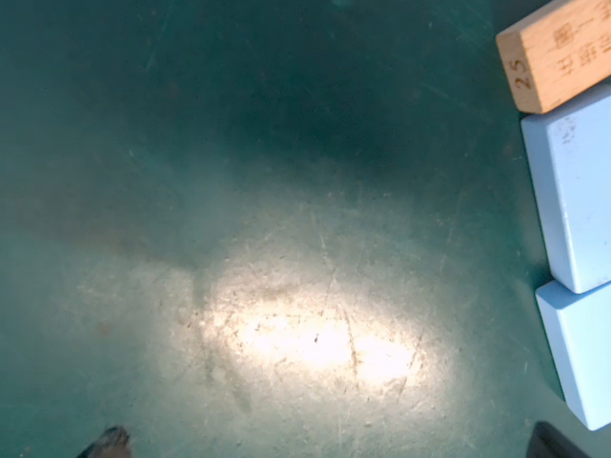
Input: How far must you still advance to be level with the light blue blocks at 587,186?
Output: Roughly 5.1 centimetres ahead of the tips.
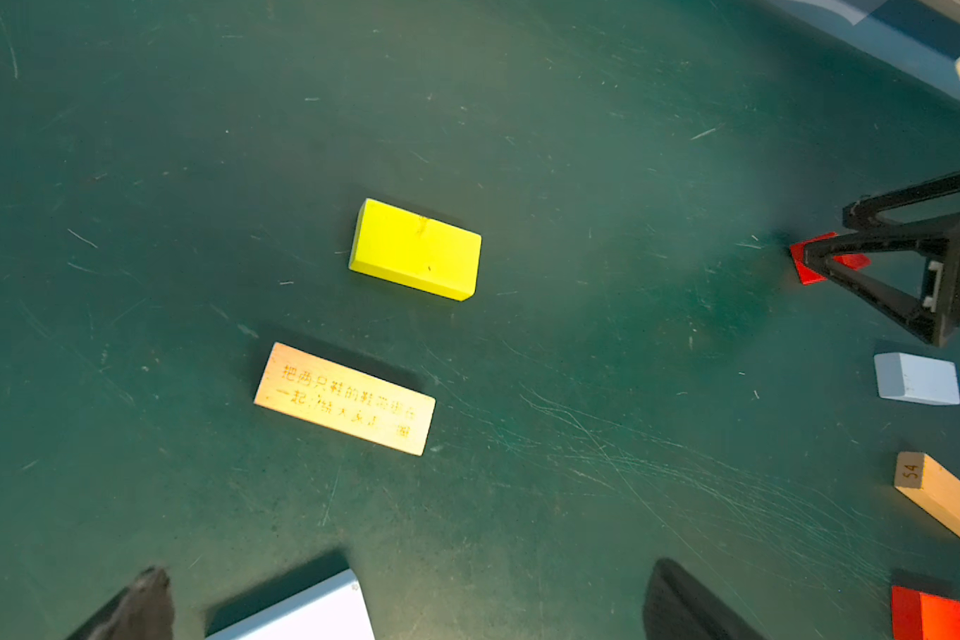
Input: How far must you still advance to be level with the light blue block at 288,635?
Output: Roughly 3.8 centimetres ahead of the tips.
